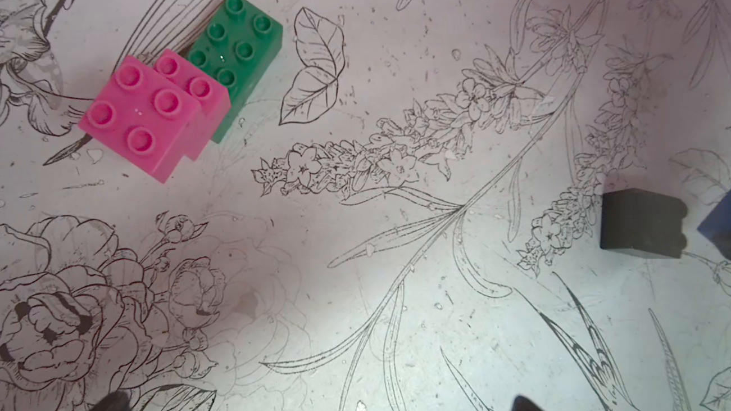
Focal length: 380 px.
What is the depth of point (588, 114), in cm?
23.2
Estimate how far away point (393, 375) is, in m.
0.20
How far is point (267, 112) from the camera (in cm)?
20.6
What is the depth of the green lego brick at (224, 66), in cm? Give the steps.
Real span ≈ 3.5 cm
Edge pixels: (192, 46), (254, 86)
Span in pixels = √((254 - 192)² + (86 - 46)²) = 74 px
Distance from the camera = focal length · real span / span in pixels = 380 · 3.5 / 74 = 18.0 cm
